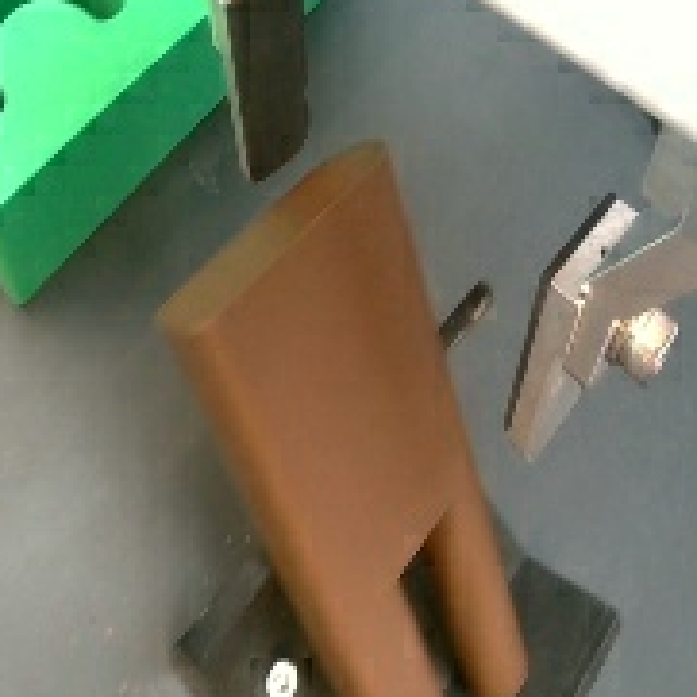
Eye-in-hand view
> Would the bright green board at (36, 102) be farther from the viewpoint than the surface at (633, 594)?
no
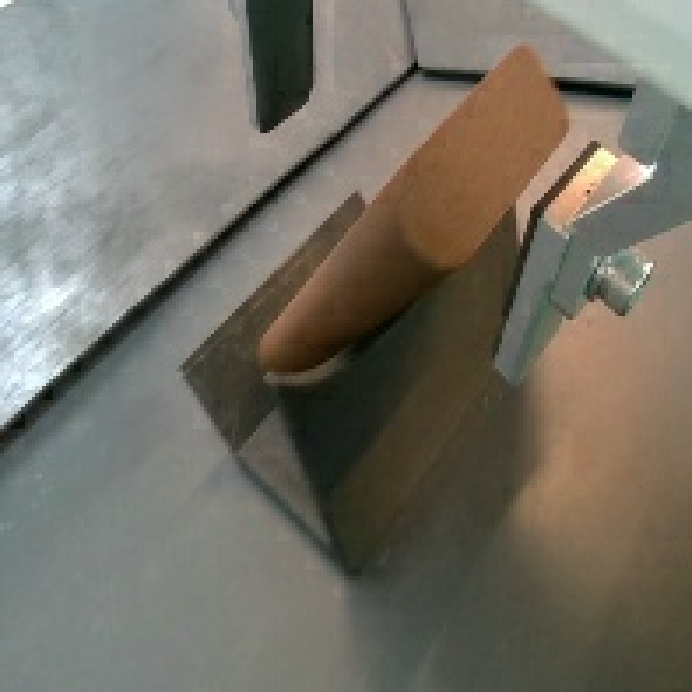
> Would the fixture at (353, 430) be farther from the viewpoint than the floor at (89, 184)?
no
